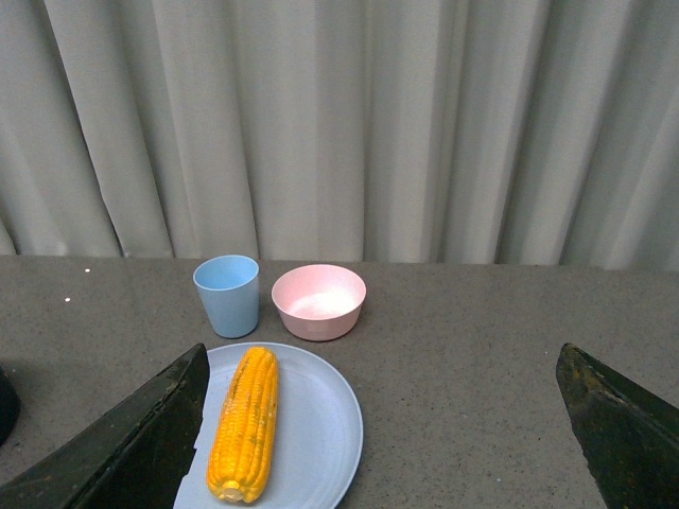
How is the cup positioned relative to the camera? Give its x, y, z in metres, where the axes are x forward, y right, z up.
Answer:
(0.538, -0.146, -0.015)
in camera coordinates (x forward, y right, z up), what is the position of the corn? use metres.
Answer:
(0.324, -0.078, -0.159)
